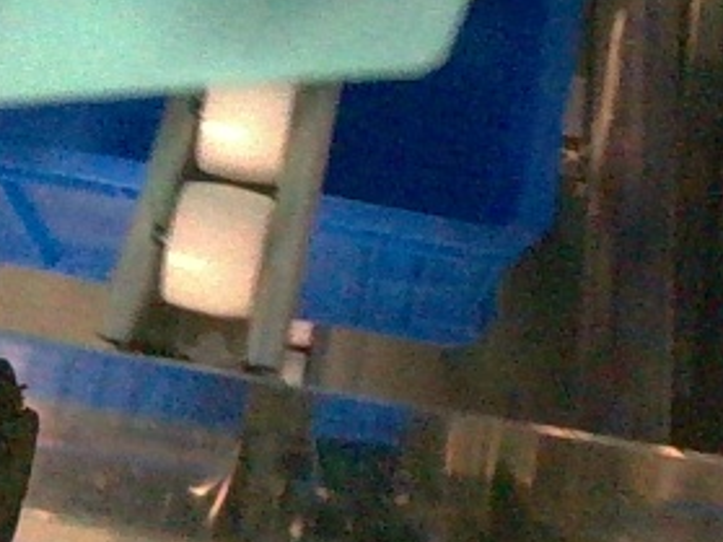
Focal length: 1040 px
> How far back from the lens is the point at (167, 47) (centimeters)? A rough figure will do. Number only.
22
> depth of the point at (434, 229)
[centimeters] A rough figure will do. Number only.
50
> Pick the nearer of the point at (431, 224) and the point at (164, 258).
point at (164, 258)
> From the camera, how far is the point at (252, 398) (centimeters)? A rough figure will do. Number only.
22
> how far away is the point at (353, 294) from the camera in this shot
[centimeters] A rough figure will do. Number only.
59
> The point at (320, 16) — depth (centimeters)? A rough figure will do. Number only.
22
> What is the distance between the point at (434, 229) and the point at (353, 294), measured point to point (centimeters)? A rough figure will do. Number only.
10
